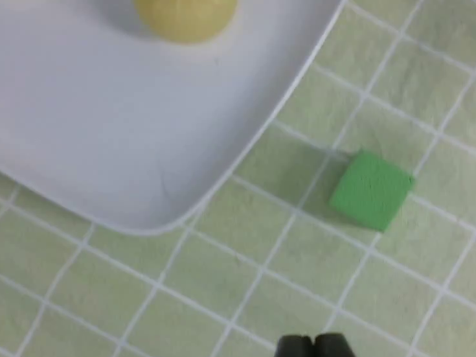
**Question:** open gripper how much for the green cube?
**Answer:** ~34 mm

